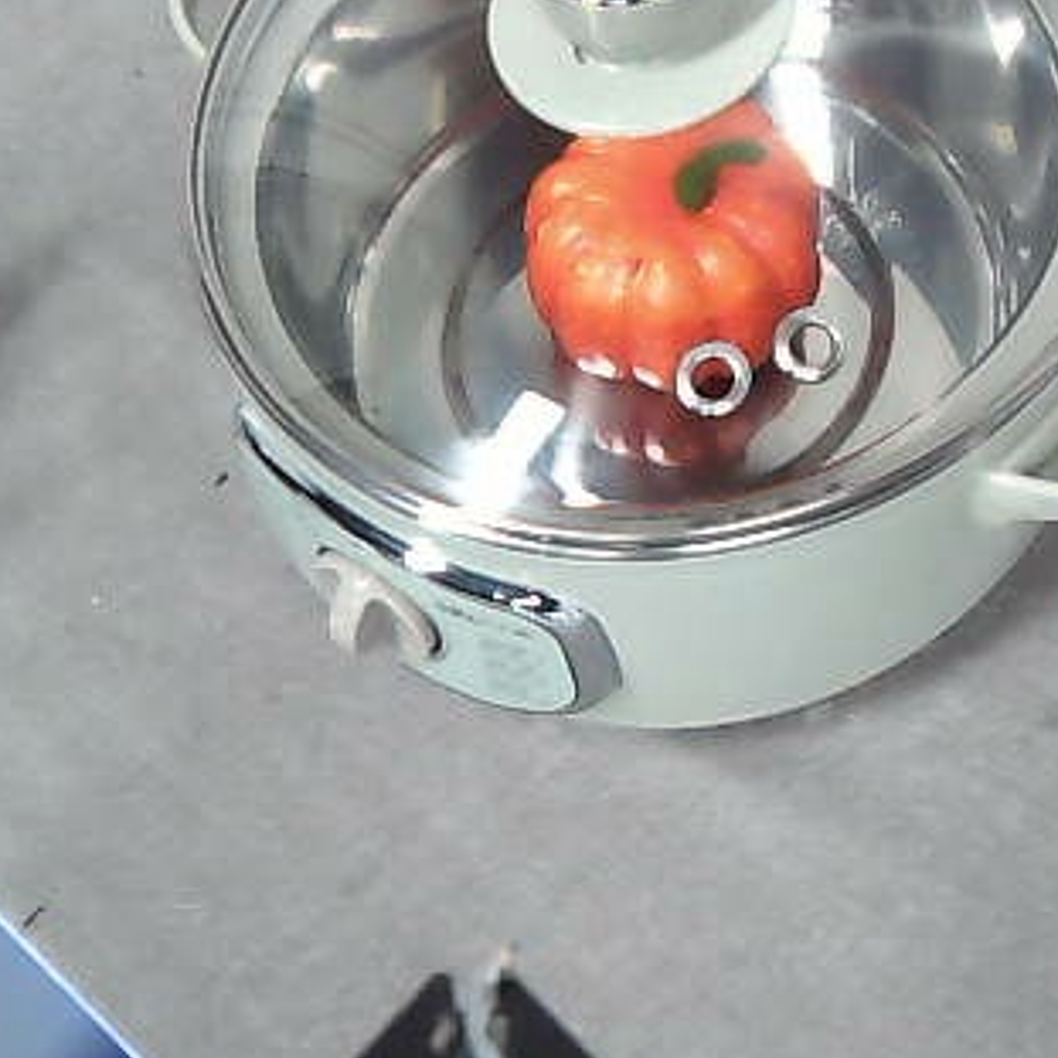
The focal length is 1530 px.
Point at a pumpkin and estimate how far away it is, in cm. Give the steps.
Position in the image: (668, 243)
Edge pixels: (529, 285), (818, 222)
Apparent size = sqrt((818 - 529)**2 + (285 - 222)**2) = 296 px
True size ~ 8.1 cm
Depth = focal length * true size / apparent size = 1530 * 8.1 / 296 = 41.9 cm
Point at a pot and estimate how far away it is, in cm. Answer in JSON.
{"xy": [569, 542], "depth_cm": 34.6}
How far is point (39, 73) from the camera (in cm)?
59.9
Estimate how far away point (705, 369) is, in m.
0.42
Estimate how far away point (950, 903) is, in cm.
43.7
